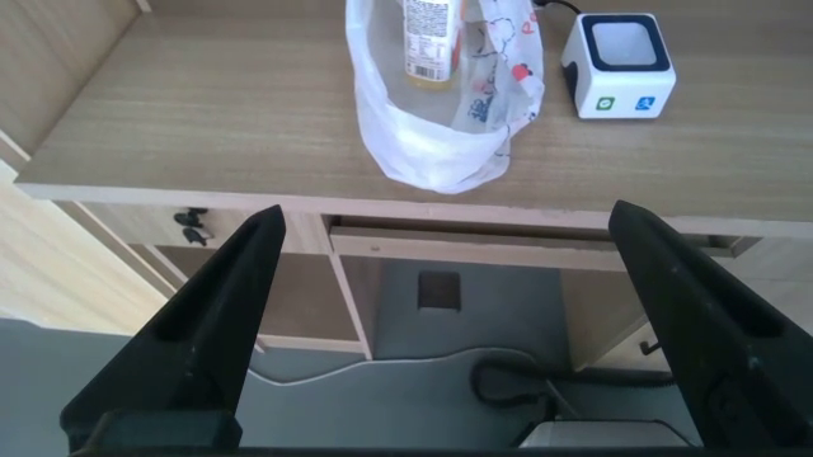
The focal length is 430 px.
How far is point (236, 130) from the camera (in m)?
0.47
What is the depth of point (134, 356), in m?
0.08
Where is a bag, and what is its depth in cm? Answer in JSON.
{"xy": [436, 133], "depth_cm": 34.3}
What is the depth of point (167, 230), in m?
0.52
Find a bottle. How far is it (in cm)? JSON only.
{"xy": [441, 20], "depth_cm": 43.0}
